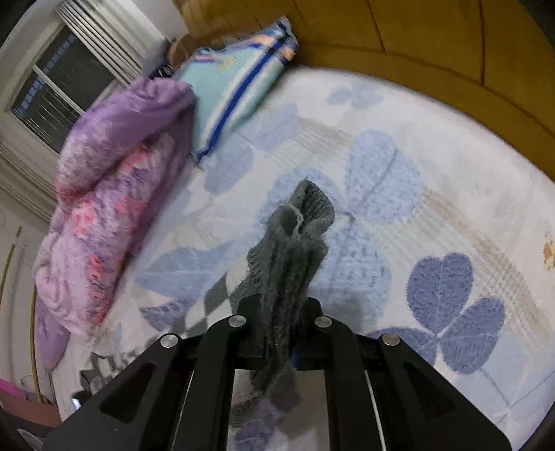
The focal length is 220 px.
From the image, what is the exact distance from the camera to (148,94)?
1.141 ft

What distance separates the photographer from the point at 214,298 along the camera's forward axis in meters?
0.307

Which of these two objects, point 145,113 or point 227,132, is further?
point 227,132

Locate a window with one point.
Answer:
(60,82)

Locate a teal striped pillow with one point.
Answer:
(238, 82)

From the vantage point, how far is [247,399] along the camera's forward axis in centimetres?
21.0

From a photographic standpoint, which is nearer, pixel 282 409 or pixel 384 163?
pixel 282 409

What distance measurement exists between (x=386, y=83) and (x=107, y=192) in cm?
62.2

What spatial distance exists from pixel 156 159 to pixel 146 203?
0.337 ft

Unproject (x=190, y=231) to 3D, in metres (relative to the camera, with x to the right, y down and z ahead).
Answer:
(-0.167, 0.012, 0.398)

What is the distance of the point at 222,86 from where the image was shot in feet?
1.414

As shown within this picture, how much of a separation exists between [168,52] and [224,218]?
2013mm

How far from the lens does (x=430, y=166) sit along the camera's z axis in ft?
0.756

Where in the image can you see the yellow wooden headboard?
(419, 39)

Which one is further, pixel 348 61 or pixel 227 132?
pixel 227 132

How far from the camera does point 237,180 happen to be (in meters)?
0.391

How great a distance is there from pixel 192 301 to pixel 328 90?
466 millimetres

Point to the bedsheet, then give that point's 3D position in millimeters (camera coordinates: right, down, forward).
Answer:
[436, 206], at (192, -22, 212)

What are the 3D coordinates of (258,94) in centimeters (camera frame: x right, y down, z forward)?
(-4.2, -28.9, 42.2)

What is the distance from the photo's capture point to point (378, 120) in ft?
0.967

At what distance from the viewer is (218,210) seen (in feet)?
1.255

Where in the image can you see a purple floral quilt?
(110, 206)

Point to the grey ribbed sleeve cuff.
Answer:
(298, 238)
